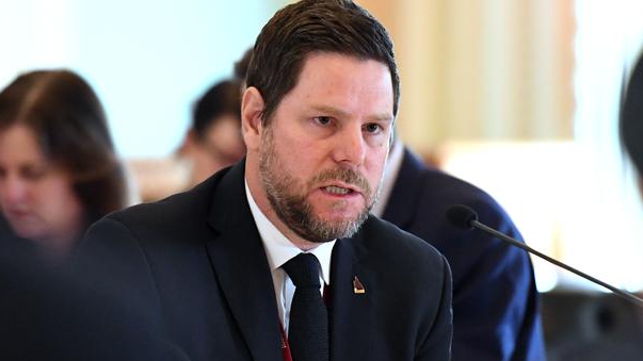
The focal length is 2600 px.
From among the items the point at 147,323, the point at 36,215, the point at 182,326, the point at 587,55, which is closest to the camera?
the point at 147,323

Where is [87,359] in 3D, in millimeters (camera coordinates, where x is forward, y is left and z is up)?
(2334, 209, -161)

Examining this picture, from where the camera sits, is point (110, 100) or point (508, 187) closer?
point (508, 187)

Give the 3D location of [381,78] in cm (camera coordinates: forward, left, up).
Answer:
(446, -10, 18)

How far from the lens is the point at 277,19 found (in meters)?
4.51

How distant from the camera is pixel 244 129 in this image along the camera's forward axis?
15.3 feet

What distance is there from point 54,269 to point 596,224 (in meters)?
8.67

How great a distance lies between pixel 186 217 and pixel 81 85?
2.10 m

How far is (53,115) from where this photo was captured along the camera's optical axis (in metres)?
6.51

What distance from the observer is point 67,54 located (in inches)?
515

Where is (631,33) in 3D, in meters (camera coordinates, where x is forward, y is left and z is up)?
(10.97, -1.31, 0.62)

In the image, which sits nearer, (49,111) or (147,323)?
(147,323)

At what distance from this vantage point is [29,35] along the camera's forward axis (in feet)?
42.9

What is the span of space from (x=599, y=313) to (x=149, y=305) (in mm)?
3994

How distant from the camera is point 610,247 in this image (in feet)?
36.1

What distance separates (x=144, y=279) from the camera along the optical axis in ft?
14.3

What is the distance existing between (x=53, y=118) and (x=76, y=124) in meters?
0.08

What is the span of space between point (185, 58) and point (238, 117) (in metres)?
4.87

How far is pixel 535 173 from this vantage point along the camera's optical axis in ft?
34.3

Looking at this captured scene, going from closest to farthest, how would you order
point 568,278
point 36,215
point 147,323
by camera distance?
point 147,323, point 36,215, point 568,278

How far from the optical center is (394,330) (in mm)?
4738

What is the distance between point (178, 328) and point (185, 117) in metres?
8.71

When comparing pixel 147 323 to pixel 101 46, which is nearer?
pixel 147 323
